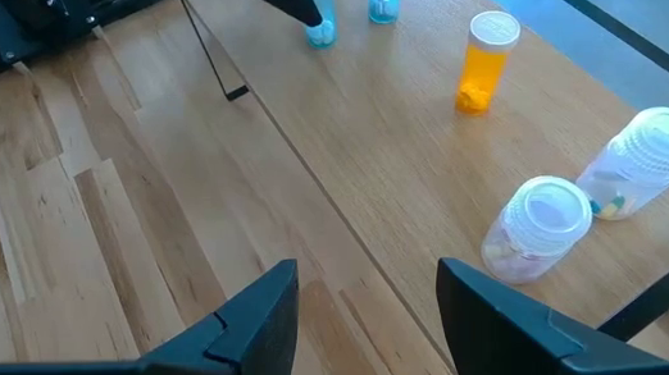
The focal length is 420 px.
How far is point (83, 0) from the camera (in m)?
0.546
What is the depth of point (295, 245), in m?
0.399
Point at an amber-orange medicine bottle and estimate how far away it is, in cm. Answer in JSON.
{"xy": [494, 24], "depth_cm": 22.3}
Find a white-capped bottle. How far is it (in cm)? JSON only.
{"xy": [658, 146], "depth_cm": 19.1}
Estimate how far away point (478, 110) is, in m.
0.271
